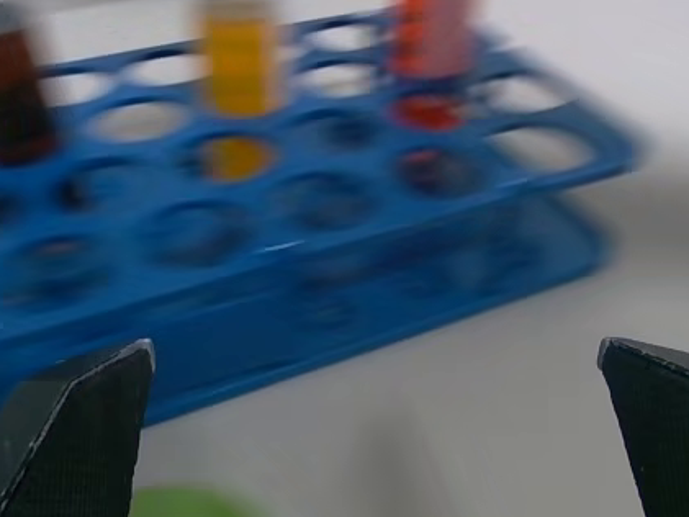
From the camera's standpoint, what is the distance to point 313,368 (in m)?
0.184

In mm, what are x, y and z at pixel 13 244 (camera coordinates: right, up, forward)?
(-85, 4, 164)

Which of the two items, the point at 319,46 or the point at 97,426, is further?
the point at 319,46

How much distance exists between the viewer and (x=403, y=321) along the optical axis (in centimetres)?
19.6

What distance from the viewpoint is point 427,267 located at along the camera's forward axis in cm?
21.8

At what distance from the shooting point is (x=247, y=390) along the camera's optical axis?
0.176 meters

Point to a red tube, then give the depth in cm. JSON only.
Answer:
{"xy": [436, 8], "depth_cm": 22.1}

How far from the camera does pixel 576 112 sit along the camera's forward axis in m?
0.213

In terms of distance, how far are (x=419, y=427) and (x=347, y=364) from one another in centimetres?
3.0

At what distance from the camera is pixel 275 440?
0.164 metres

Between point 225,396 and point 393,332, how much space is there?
2.09 inches

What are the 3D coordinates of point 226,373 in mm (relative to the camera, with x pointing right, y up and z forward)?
(-32, -32, 176)

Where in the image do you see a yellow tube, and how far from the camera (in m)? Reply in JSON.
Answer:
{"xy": [238, 66], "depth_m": 0.203}

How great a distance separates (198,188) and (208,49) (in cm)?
4.9

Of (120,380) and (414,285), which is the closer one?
(120,380)

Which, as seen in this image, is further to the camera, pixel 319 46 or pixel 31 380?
pixel 319 46

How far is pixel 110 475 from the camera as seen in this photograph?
79 mm

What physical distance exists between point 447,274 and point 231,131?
8.3 centimetres

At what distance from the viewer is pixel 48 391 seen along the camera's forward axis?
71 millimetres
